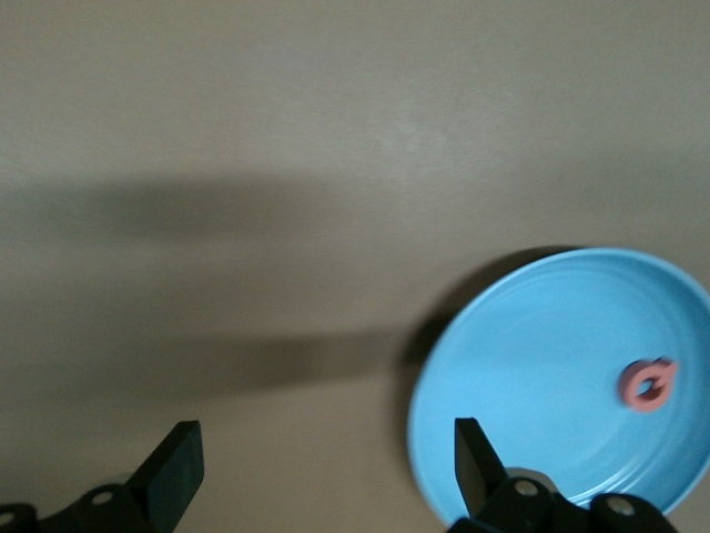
**Where in the image can you see a blue plate?**
x=567, y=376

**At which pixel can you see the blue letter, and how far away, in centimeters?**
blue letter not visible

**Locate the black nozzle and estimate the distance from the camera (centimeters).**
no black nozzle visible

